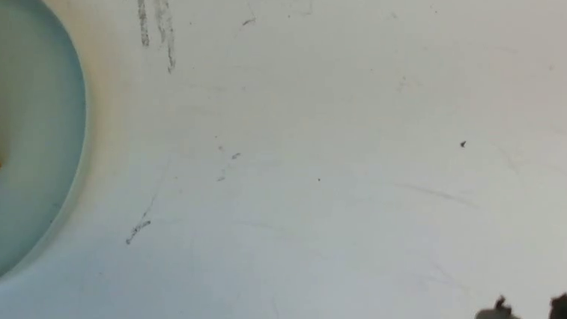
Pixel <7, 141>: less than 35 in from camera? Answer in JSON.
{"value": true}

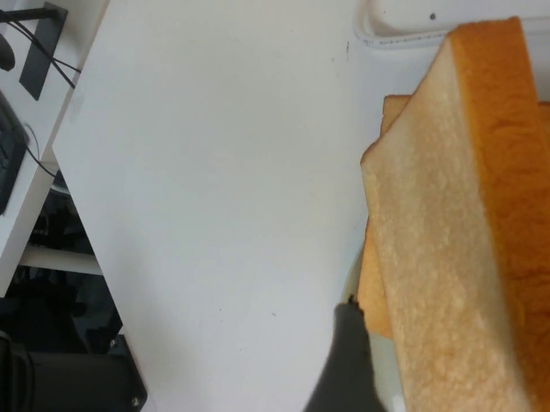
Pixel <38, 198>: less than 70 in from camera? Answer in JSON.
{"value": true}

